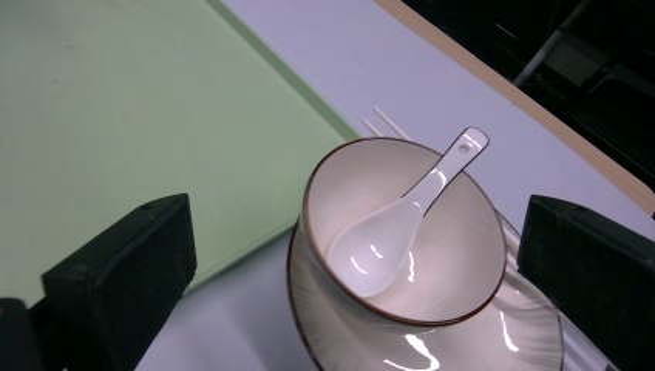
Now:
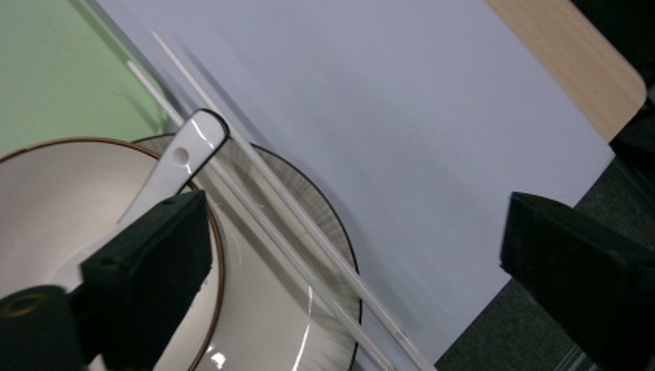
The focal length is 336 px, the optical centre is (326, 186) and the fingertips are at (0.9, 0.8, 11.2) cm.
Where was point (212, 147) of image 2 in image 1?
[481, 146]
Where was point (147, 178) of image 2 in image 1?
[434, 164]
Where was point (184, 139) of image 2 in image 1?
[465, 140]
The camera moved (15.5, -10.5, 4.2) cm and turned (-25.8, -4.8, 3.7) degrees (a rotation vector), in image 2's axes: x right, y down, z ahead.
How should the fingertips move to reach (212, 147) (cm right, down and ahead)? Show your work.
In image 1: (481, 146)
Lens distortion: small
With the camera's turn undone = (481, 146) rotated by (25.8, 4.8, -3.7) degrees = (542, -50)
Disparity in x = 542 - 212 = 330 px
Pixels from centre = 542 - 326 = 216 px
Depth = (focal length × move right - pixels from centre × move ahead) / disparity = (336 × 15.5 - 216 × 4.2) / 330 = (5208 - 907.2) / 330 = 4300.8 / 330 = 13.0 cm
Right of the camera = (x - centre x) × depth / focal length = (212 - 326) × 13.0 / 336 = -4.4 cm
Down from the camera = (y - centre y) × depth / focal length = (147 - 186) × 13.0 / 336 = -1.5 cm
From the fingertips = (right, down, depth) - fingertips = (-4.4, -1.5, 13.0) - (0.9, 0.8, 11.2) = (-5.3, -2.3, 1.8) cm
Between the fingers? no
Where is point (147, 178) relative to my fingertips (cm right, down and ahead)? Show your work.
In image 1: (434, 164)
Lens distortion: small
With the camera's turn undone = (434, 164) rotated by (25.8, 4.8, -3.7) degrees = (479, -18)
Disparity in x = 479 - 147 = 332 px
Pixels from centre = 479 - 326 = 153 px
Depth = (focal length × move right - pixels from centre × move ahead) / disparity = (336 × 15.5 - 153 × 4.2) / 332 = (5208 - 642.6) / 332 = 4565.4 / 332 = 13.8 cm
Right of the camera = (x - centre x) × depth / focal length = (147 - 326) × 13.8 / 336 = -7.4 cm
Down from the camera = (y - centre y) × depth / focal length = (178 - 186) × 13.8 / 336 = -0.3 cm
From the fingertips = (right, down, depth) - fingertips = (-7.4, -0.3, 13.8) - (0.9, 0.8, 11.2) = (-8.3, -1.1, 2.6) cm
Between the fingers? no
